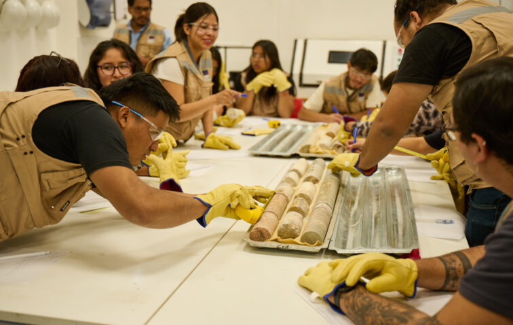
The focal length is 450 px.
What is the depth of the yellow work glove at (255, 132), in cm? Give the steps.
Edge pixels: (240, 132), (273, 130)
Actual size ≈ 27.2 cm
Apparent size = √((273 - 240)² + (132 - 130)²) = 33 px
Distance from the camera = focal length · actual size / apparent size = 450 · 27.2 / 33 = 370.9 cm
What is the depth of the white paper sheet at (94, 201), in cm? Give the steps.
Edge pixels: (71, 210), (109, 203)
Actual size ≈ 17.8 cm
Apparent size = √((109 - 71)² + (210 - 203)²) = 39 px
Distance from the camera = focal length · actual size / apparent size = 450 · 17.8 / 39 = 205.4 cm
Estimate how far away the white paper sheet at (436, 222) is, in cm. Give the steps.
Edge pixels: (415, 219), (464, 226)
Actual size ≈ 20.2 cm
Apparent size = √((464 - 415)² + (226 - 219)²) = 49 px
Distance from the camera = focal length · actual size / apparent size = 450 · 20.2 / 49 = 185.5 cm
